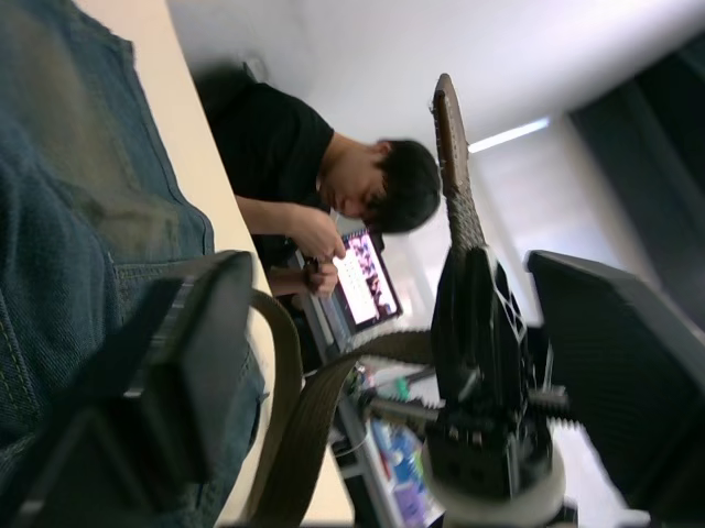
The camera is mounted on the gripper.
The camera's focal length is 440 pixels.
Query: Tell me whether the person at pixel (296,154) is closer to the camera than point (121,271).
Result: No
